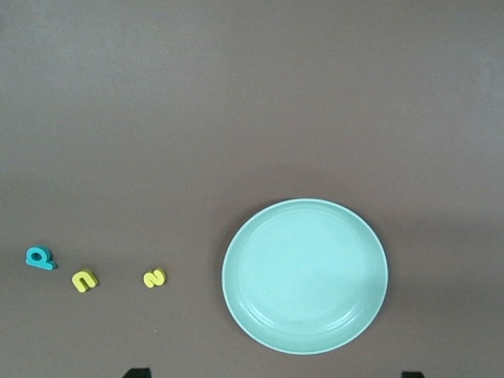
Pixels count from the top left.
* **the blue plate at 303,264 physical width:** 20 cm
